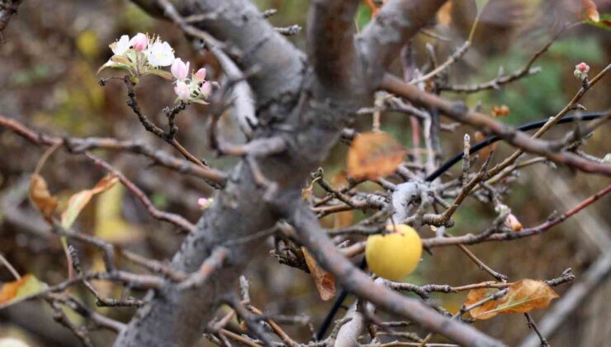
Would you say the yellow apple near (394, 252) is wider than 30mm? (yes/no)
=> Yes
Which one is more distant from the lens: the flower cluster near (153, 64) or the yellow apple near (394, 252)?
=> The farther one is the flower cluster.
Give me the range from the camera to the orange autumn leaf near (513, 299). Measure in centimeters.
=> Approximately 100.3cm.
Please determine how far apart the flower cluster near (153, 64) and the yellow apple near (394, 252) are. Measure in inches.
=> The distance is about 14.9in.
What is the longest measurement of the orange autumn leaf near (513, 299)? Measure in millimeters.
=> 95mm or so.
